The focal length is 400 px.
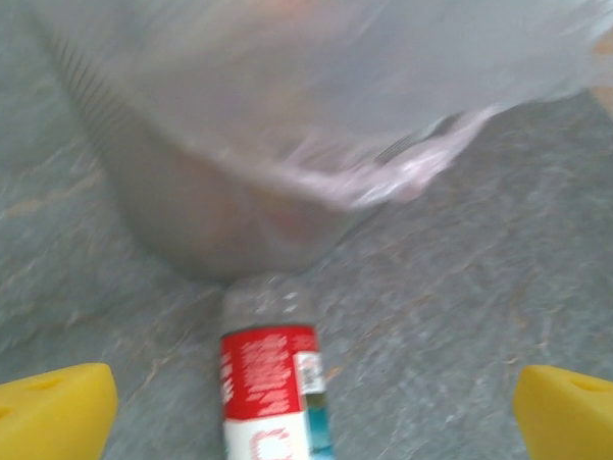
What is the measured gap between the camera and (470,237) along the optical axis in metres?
0.402

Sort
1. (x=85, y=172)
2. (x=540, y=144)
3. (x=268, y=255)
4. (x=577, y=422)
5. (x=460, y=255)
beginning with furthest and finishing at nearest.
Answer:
1. (x=540, y=144)
2. (x=460, y=255)
3. (x=85, y=172)
4. (x=268, y=255)
5. (x=577, y=422)

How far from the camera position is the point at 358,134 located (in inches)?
5.47

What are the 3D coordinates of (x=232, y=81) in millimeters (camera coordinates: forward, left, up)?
(117, 22, 43)

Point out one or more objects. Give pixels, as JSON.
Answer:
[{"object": "clear red-labelled bottle", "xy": [273, 398]}]

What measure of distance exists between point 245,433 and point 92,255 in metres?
0.181

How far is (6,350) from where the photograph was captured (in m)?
0.264

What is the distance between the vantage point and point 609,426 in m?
0.065

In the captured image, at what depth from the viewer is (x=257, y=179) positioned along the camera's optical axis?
158mm

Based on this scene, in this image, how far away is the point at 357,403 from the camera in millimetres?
300

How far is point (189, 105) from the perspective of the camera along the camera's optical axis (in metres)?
0.127

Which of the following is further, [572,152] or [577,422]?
[572,152]

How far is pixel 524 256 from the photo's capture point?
40.7 cm

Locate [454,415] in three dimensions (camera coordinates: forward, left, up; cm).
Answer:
(31.2, -11.7, -14.7)

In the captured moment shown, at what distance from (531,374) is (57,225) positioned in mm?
332

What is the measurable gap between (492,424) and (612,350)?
0.532 ft

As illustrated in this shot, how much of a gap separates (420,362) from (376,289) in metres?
0.070

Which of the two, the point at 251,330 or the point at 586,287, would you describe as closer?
the point at 251,330
